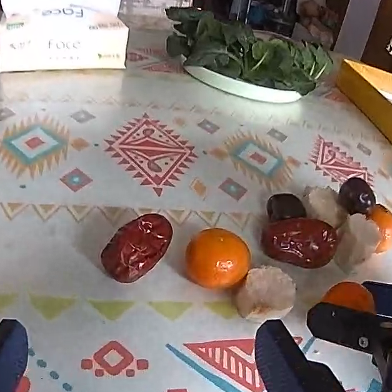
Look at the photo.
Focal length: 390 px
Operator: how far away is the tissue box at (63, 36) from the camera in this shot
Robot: Maybe 358 millimetres.
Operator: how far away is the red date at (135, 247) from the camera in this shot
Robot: Maybe 192 millimetres.
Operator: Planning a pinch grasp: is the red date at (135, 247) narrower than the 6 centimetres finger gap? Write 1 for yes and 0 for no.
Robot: 1
